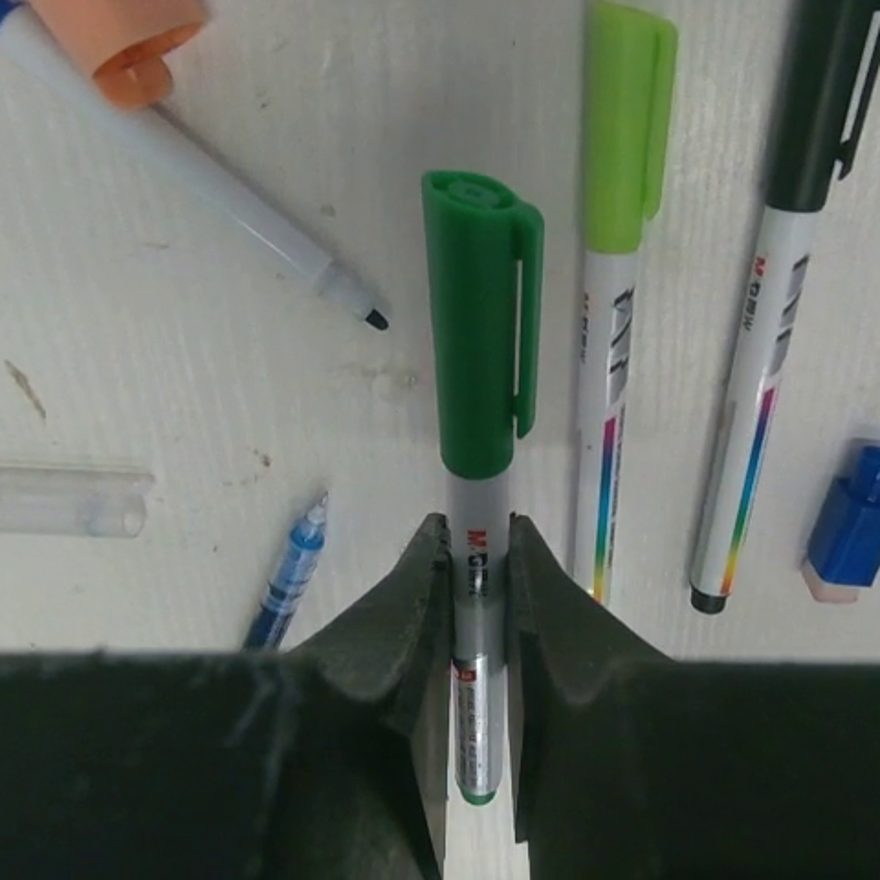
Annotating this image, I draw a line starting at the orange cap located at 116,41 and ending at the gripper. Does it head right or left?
Right.
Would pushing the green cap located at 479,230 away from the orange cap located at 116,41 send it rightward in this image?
Yes.
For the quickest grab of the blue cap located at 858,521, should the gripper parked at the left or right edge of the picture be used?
Right.
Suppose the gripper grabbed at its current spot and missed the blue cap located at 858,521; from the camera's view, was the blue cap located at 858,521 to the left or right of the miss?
Right.
